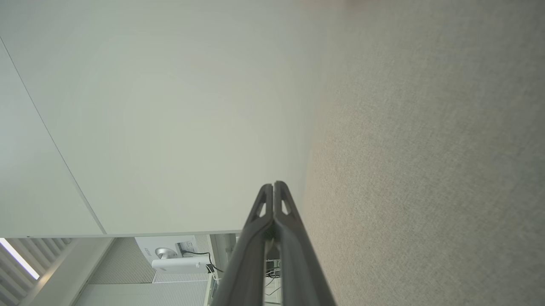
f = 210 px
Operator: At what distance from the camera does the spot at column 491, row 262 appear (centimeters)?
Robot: 11.5 centimeters.
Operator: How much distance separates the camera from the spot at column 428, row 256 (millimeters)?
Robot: 154 millimeters.
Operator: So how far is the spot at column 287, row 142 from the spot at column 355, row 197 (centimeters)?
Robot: 60.6 centimeters.
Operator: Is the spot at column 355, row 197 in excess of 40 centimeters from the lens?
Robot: No.
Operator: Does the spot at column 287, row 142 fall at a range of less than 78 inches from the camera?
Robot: Yes.
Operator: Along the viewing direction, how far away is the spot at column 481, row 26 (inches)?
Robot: 4.4 inches.
